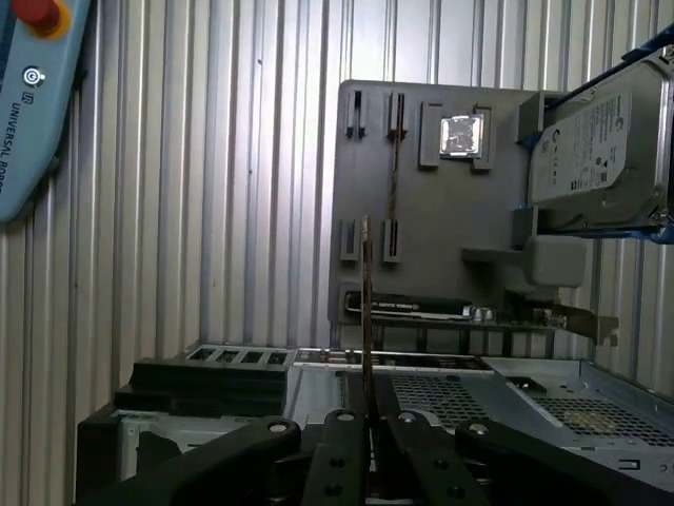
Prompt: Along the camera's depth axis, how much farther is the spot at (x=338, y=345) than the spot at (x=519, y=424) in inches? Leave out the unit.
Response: 5.7

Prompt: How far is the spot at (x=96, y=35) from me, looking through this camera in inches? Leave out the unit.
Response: 14.4

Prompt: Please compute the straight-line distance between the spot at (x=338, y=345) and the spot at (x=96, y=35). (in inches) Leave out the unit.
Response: 13.8

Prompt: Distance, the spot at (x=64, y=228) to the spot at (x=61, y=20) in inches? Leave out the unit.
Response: 6.7

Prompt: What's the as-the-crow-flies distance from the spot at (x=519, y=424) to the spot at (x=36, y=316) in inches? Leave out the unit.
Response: 15.8

